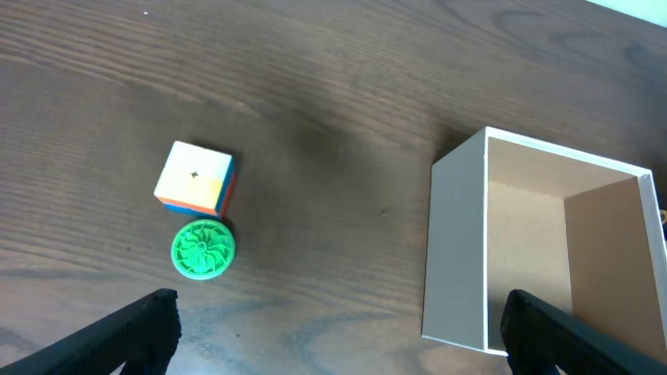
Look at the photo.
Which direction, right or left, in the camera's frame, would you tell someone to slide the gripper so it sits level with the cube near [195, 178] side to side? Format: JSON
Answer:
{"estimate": "left"}
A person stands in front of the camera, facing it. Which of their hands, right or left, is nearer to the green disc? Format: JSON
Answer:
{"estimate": "right"}
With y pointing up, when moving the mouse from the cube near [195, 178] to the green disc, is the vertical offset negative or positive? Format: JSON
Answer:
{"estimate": "negative"}
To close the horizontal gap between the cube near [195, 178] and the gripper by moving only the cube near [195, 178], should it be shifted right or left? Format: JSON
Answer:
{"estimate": "right"}
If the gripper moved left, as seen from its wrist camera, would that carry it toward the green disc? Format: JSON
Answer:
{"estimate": "yes"}
